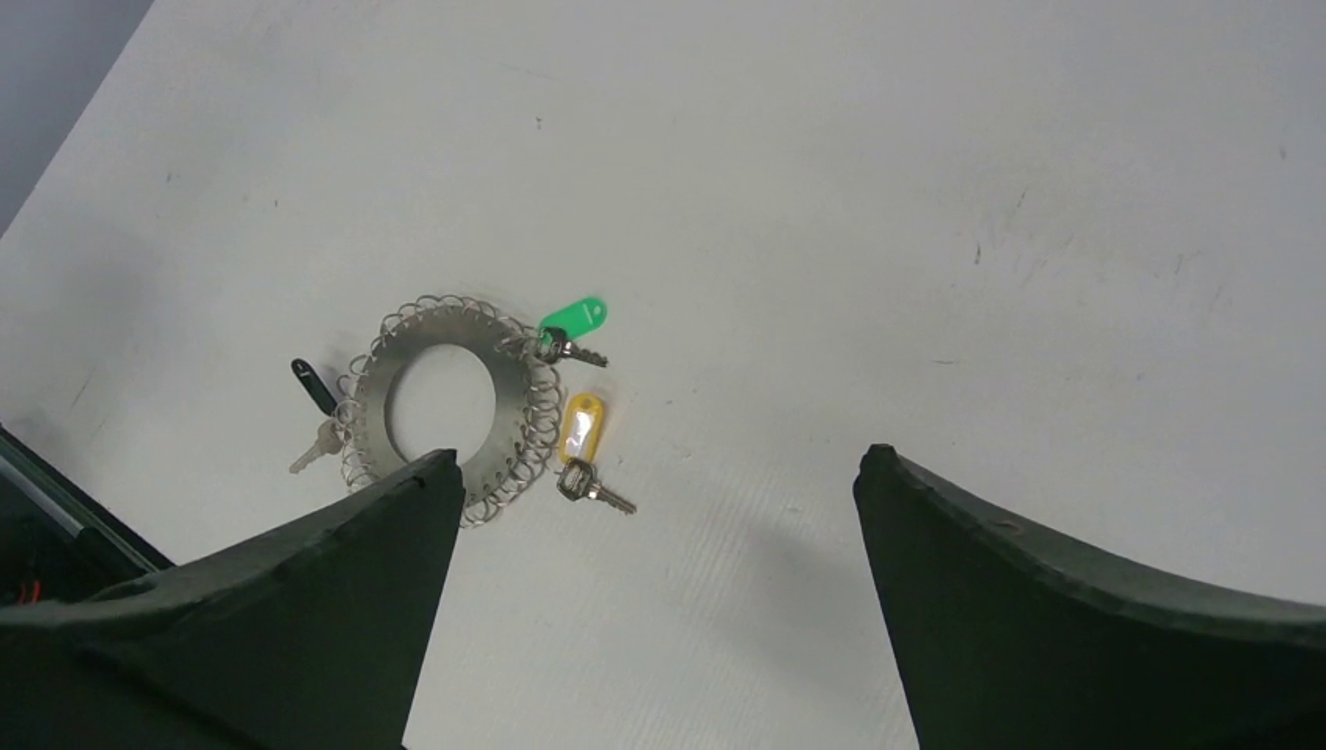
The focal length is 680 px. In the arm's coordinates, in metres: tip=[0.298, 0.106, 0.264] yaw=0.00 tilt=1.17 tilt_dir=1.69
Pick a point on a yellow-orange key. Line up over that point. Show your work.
Yellow-orange key: pixel (582, 425)
Spot straight below the gripper: (782, 527)
Error right in the picture: about -0.119 m
Error up in the picture: about 0.064 m
Picture right, in the arm's axes = (cos(yaw), sin(yaw)) = (cos(0.00), sin(0.00)) = (1.000, 0.000)
Picture up, in the arm's axes = (-sin(yaw), cos(yaw)) = (0.000, 1.000)
Move = error right * picture right + error up * picture up = -0.119 * (1.000, 0.000) + 0.064 * (0.000, 1.000) = (-0.119, 0.064) m
Goal = tip + move = (0.298, 0.106) + (-0.119, 0.064) = (0.179, 0.170) m
Distance to move = sqrt((-0.119)^2 + 0.064^2) = 0.135 m
Lined up already (within 0.02 m)? 0.135 >= 0.02, so no
